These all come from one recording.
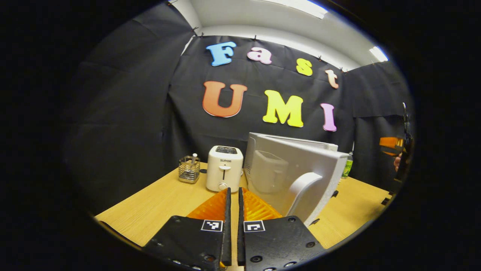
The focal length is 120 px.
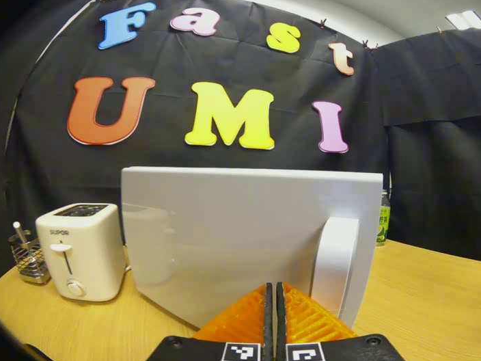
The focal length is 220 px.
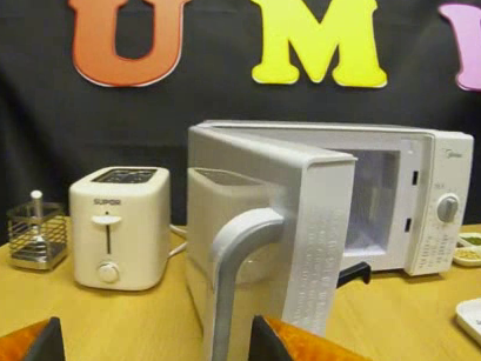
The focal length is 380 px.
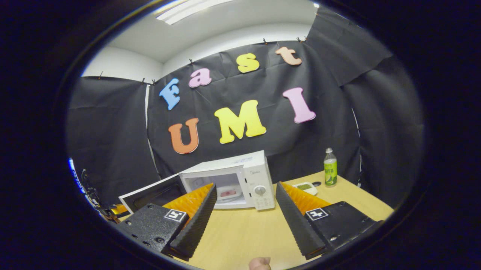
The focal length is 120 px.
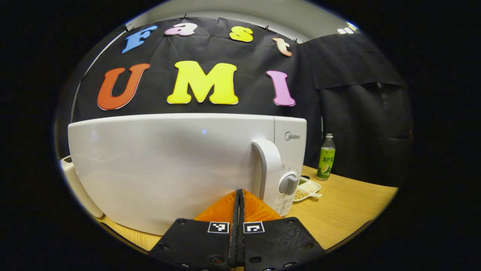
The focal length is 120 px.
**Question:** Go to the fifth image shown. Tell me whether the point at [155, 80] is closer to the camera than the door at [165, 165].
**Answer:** no

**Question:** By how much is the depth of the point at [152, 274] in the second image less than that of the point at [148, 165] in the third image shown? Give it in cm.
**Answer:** 58.3 cm

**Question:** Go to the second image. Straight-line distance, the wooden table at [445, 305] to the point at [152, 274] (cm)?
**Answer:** 48.7 cm

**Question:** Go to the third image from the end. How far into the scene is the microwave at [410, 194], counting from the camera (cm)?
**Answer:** 50.9 cm

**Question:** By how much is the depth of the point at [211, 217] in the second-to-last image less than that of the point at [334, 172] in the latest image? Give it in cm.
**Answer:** 26.3 cm

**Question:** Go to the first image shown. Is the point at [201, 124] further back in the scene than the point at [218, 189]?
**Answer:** yes

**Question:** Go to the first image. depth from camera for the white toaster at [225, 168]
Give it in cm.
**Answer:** 35.8 cm

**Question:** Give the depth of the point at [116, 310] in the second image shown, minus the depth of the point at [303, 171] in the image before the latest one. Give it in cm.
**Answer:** -46.5 cm

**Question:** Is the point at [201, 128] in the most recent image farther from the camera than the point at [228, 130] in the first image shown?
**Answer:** no

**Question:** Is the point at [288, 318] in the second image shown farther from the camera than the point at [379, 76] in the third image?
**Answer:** no

